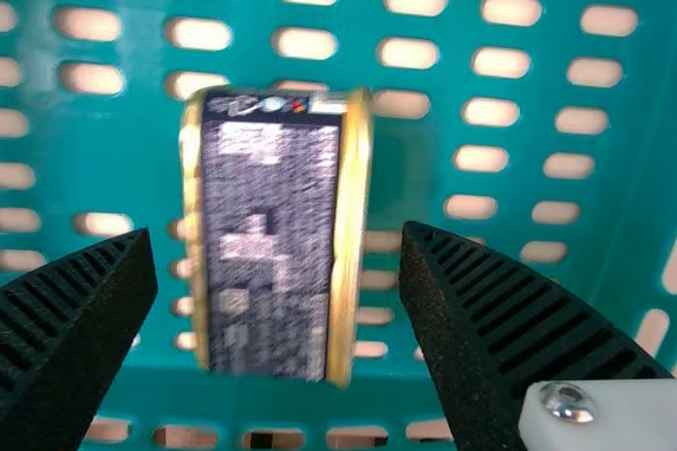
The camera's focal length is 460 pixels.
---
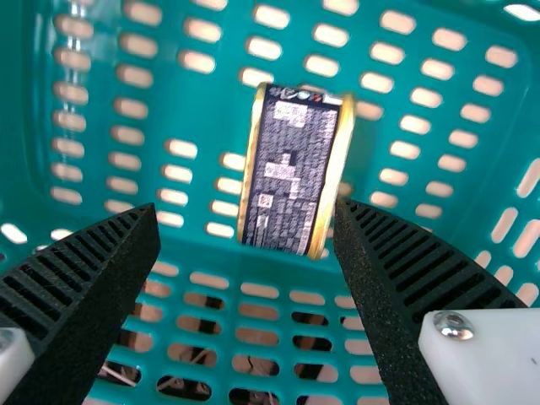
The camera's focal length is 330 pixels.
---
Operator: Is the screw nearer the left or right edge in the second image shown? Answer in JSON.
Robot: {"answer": "right"}
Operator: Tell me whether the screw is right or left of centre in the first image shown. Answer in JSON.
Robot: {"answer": "right"}
